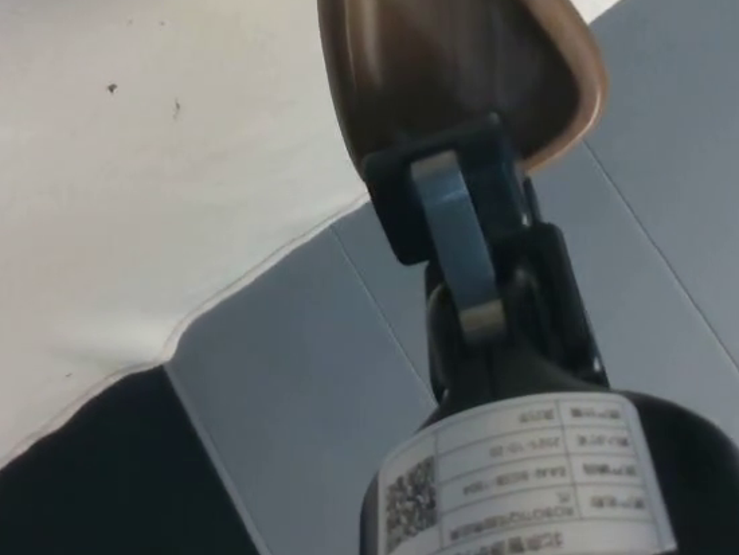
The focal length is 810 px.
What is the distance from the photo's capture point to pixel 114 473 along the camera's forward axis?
4.267 feet

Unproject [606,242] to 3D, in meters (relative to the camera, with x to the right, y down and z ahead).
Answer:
(0.330, -0.049, 1.137)

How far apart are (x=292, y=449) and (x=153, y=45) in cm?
114.0

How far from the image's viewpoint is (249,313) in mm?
1409

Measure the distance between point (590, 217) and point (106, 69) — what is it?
920 mm

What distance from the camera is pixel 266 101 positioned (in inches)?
16.00

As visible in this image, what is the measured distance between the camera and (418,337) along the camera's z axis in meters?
1.269

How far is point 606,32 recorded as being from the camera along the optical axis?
1.086m

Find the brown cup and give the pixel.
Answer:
(449,46)

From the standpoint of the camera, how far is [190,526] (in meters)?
1.351

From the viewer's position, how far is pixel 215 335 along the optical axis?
1.446 metres

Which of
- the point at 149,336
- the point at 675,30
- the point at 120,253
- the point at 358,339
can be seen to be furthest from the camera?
the point at 358,339

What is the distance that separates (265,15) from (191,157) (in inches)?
4.12

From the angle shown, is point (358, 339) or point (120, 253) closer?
point (120, 253)

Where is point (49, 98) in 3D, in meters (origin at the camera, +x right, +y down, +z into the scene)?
(-0.121, -0.067, 0.313)

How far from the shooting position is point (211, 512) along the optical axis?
139.6cm

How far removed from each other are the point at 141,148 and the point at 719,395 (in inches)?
36.99

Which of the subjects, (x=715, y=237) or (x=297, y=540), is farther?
(x=297, y=540)
